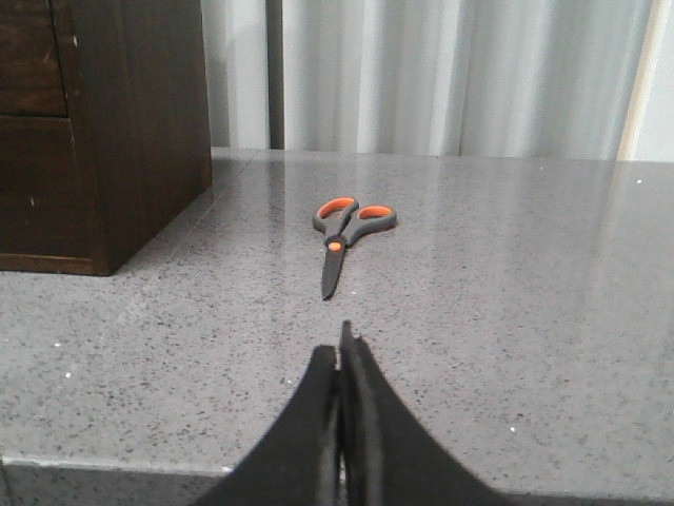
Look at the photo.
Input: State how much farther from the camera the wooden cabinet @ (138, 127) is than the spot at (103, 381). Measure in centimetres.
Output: approx. 13.5 cm
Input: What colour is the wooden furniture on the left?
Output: It is dark brown.
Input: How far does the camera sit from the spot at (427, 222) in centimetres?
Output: approx. 51.2 cm
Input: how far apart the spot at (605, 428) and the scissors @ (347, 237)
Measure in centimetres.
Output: approx. 25.0 cm
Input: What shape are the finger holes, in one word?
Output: oval
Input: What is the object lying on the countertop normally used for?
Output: cutting paper and similar materials
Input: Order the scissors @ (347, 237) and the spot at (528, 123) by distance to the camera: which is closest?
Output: the scissors @ (347, 237)
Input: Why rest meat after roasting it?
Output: to keep it juicy
